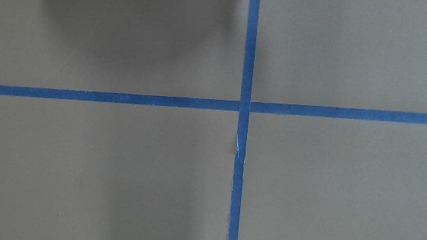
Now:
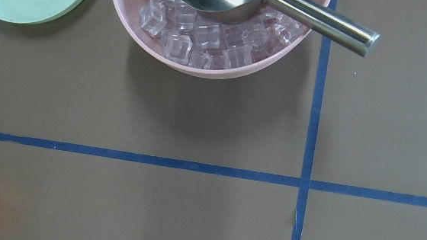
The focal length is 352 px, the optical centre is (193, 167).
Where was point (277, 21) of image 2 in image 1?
out of view
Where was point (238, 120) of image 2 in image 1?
[168, 43]
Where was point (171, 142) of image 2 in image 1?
[97, 73]
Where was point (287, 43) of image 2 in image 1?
out of view
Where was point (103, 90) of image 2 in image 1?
[17, 21]
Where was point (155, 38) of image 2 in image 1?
out of view
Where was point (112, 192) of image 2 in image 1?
[37, 134]
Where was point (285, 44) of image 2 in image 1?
out of view
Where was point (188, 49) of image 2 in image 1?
out of view
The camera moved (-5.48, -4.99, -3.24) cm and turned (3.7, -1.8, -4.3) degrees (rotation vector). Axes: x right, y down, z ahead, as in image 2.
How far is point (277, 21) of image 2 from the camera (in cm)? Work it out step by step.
Match in image 1: out of view, so can't triangulate
Depth ≈ 33.7 cm
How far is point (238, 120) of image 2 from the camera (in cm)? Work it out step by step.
Match in image 1: (168, 43)
Lens distortion: small
Corrected for the turn = (168, 43) rotated by (-3.7, 1.8, 4.3) degrees = (188, 67)
Shift in y = 67 - 120 = -53 px
Pixels from centre = 67 - 167 = -100 px
Depth = (focal length · move down - pixels from centre · move ahead) / shift = (352 · (-4.99) - (-100) · (-3.24)) / (-53) = (-1756.48 - 324) / (-53) = -2080.48 / (-53) = 39.3 cm
